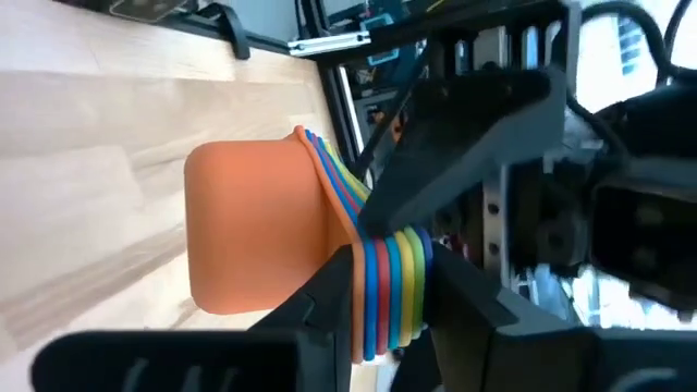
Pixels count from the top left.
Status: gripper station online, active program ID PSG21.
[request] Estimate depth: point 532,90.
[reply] Its depth is about 11.7 cm.
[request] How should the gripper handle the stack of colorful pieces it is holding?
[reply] Keep a firm, even grip across the whole stack so that no piece slips out.
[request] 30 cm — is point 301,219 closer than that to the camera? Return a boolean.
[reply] True
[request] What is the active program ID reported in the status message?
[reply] PSG21
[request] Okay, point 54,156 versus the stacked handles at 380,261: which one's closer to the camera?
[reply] Looks like the stacked handles at 380,261.
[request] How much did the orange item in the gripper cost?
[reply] The photo can't tell us what it cost.
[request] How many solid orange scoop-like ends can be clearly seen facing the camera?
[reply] One
